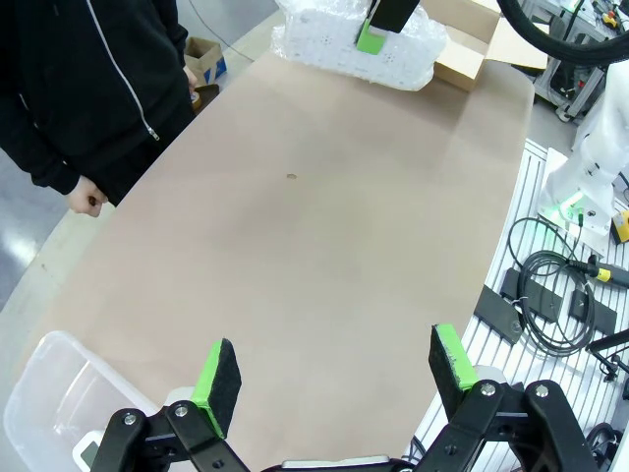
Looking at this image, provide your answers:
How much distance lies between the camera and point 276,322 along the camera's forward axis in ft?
1.61

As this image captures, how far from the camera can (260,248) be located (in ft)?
1.75

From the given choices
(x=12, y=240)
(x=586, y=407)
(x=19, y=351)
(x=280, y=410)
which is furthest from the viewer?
(x=12, y=240)

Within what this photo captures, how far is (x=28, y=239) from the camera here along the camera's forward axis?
4.833ft

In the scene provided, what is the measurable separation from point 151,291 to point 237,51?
211.6 cm

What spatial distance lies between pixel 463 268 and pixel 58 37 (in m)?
0.76

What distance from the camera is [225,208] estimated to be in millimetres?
561

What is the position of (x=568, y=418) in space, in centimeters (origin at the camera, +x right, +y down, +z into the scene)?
(7.5, 5.2, 7.6)

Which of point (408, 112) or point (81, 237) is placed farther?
point (81, 237)

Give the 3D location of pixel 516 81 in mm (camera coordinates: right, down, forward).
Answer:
(494, -387, 709)

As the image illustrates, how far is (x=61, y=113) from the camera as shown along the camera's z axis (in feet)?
1.65

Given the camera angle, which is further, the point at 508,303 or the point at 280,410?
the point at 508,303

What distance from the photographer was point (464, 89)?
2.237 ft

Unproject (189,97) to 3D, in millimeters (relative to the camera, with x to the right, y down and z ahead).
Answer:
(-297, -339, 767)

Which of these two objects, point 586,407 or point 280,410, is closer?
point 280,410

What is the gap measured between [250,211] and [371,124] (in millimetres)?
279

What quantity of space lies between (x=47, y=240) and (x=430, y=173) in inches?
71.16

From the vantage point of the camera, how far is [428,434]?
55.0cm

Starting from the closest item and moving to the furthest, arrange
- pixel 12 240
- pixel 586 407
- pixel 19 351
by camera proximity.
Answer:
1. pixel 586 407
2. pixel 19 351
3. pixel 12 240

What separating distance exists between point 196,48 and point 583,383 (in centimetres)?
236.5

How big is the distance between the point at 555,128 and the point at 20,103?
100.50 inches

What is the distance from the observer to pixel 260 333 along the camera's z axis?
1.585 feet

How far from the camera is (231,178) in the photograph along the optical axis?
1.918 ft
